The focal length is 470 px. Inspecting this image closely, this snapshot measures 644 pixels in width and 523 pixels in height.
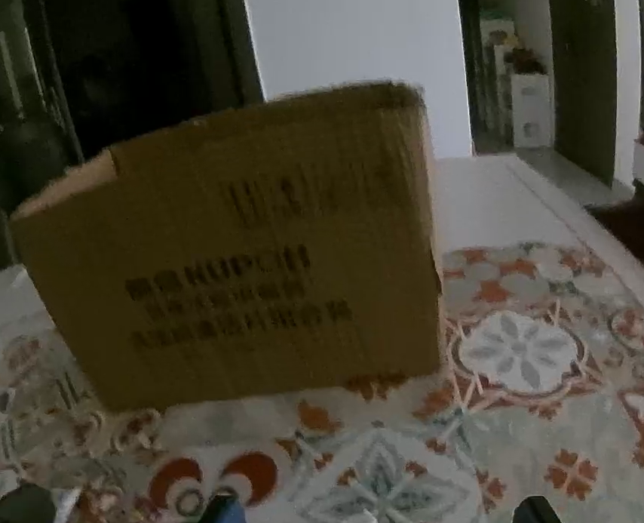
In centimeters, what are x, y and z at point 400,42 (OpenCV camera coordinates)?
(20.3, -65.7, 125.7)

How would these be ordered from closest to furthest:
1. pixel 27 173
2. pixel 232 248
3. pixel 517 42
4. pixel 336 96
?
pixel 232 248 < pixel 336 96 < pixel 27 173 < pixel 517 42

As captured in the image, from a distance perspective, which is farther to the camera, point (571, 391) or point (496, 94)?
point (496, 94)

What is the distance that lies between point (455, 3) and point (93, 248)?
52.01 inches

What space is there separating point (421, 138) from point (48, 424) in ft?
1.05

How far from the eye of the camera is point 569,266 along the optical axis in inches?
13.22

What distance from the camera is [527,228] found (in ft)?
1.33

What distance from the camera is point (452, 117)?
1.35m

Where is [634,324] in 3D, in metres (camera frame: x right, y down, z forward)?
(0.207, 0.032, 0.258)

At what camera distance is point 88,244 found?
22.6 cm

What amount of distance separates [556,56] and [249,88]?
2.58 metres

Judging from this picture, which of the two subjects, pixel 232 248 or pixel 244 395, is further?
pixel 244 395

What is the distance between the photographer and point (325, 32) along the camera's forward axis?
124.9 centimetres

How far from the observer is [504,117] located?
3.30 m

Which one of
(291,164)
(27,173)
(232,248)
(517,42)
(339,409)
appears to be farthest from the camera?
(517,42)

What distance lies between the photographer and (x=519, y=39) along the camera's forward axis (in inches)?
130.66

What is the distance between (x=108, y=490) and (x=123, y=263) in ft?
0.43

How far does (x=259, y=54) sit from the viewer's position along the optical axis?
4.206ft

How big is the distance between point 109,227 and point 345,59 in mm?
1224

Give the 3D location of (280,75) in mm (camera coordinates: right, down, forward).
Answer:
(-132, -561, 1311)

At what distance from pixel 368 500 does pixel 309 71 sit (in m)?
1.31

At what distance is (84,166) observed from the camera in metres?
0.31

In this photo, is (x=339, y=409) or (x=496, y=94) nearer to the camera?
(x=339, y=409)
